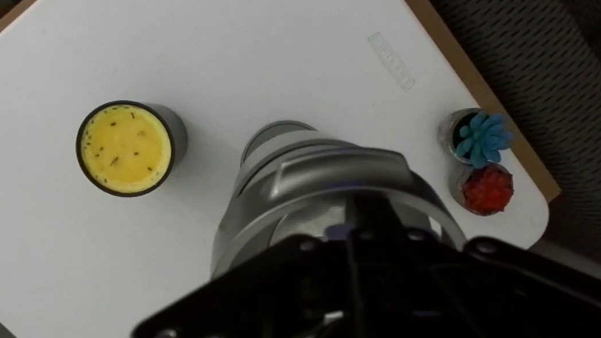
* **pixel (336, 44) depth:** 49 centimetres
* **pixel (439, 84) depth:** 51 centimetres
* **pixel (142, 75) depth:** 48 centimetres
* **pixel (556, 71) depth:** 57 centimetres
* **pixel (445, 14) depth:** 57 centimetres
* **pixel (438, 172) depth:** 53 centimetres
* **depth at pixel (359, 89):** 50 centimetres
